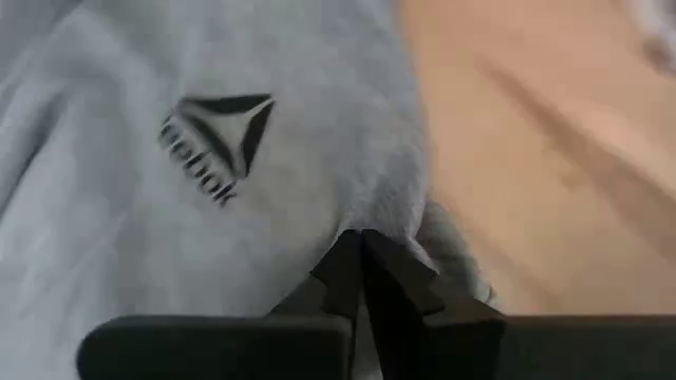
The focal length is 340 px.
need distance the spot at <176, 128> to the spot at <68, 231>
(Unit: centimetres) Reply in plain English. Straight-line distance, the spot at <176, 128> to the spot at <68, 231>: 5.5 centimeters.
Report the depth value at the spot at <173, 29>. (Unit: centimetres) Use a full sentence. Looking through the camera, the spot at <173, 29> is about 13.4 centimeters away.
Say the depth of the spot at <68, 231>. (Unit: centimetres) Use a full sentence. The spot at <68, 231> lies at roughly 12.5 centimeters from the camera.
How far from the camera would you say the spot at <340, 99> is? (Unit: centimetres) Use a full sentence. The depth at the spot at <340, 99> is 11.9 centimeters.
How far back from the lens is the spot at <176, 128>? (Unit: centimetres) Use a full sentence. Along the camera's viewing axis, the spot at <176, 128> is 12.6 centimeters out.
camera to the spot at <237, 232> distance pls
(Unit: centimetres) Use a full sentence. The estimated depth of the spot at <237, 232> from the camera is 11.6 centimeters.
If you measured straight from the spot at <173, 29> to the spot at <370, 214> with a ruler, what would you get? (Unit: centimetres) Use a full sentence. Measured point to point, the spot at <173, 29> and the spot at <370, 214> are 10.6 centimeters apart.
